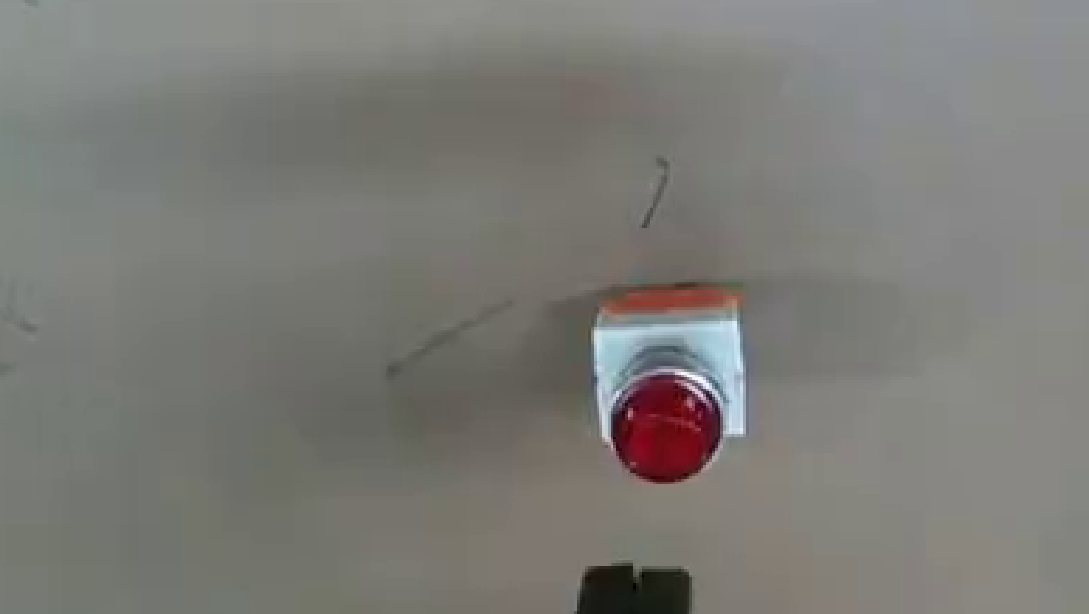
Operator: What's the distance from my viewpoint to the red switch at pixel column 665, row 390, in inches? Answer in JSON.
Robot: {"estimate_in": 9.6}
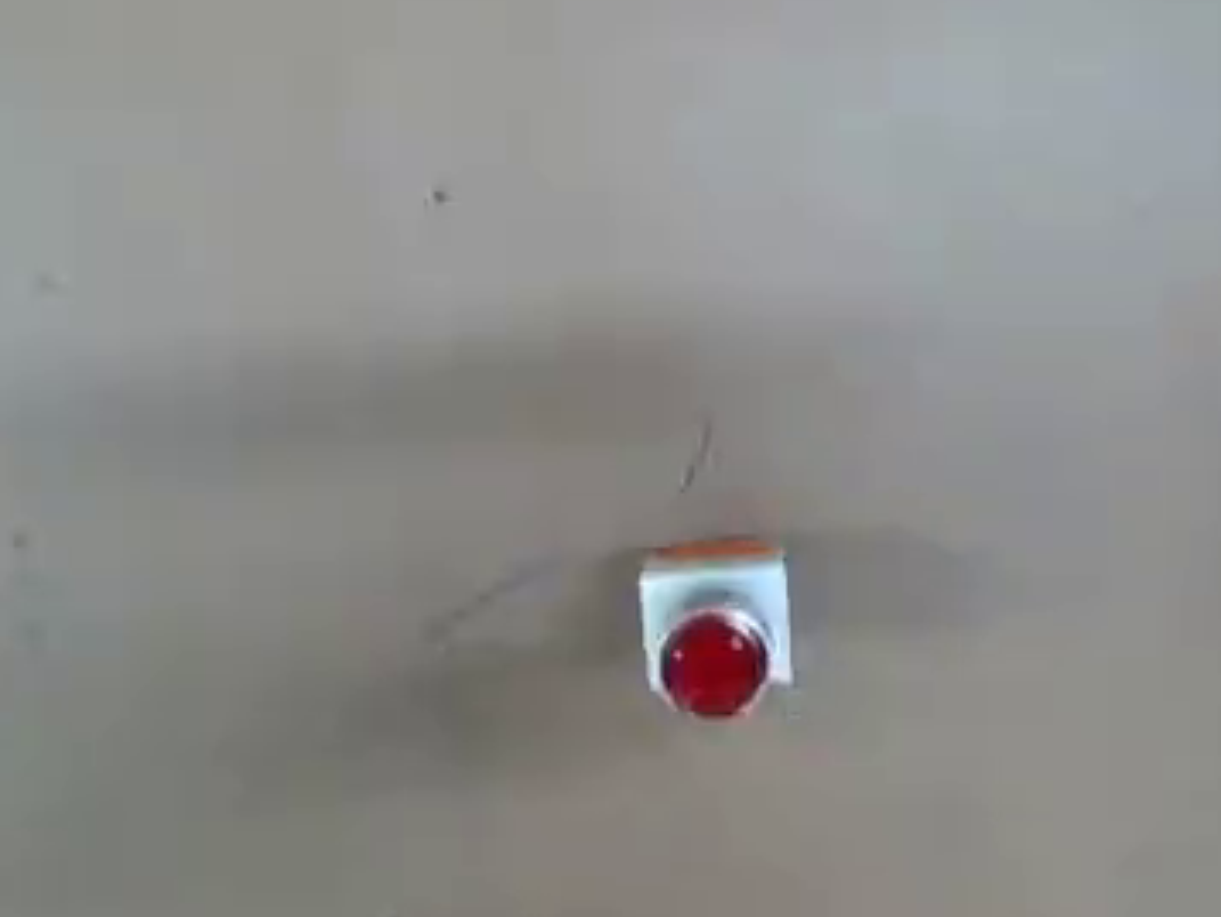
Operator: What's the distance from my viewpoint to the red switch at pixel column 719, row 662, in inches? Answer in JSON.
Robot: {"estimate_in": 11.9}
